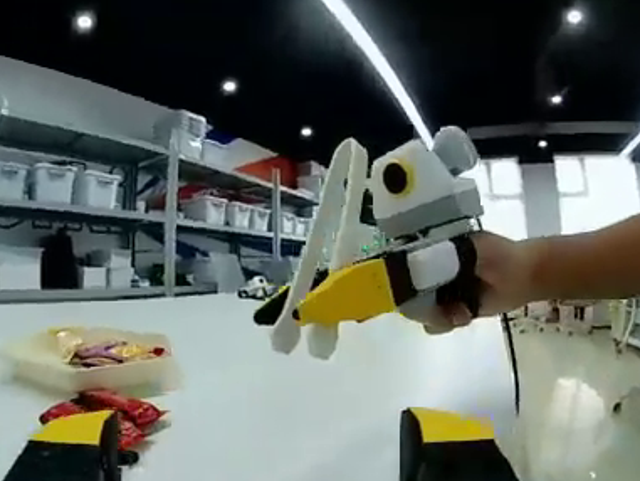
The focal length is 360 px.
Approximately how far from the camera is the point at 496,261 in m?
0.252

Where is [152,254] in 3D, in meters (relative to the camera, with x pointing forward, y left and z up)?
(2.978, 1.523, -0.121)

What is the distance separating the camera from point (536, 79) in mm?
3221

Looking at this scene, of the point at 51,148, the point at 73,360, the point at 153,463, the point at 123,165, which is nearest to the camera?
the point at 153,463

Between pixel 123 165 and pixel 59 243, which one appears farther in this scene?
pixel 123 165

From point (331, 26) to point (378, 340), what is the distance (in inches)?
113.67

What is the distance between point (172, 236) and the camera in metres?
2.558

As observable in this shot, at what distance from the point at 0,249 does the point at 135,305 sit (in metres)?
1.453

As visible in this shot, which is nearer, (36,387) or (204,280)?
(36,387)

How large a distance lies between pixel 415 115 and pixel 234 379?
4.094 metres

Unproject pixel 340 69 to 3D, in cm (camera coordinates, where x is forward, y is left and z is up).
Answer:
(341.6, -26.6, 177.4)

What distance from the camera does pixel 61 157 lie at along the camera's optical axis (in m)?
2.244

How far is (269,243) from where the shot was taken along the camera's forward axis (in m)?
4.248

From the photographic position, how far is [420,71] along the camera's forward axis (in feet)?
11.228

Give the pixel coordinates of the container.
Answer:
(34, 359)

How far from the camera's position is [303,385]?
14.35 inches

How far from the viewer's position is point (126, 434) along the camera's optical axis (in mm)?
182

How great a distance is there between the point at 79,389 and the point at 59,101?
3.108 metres
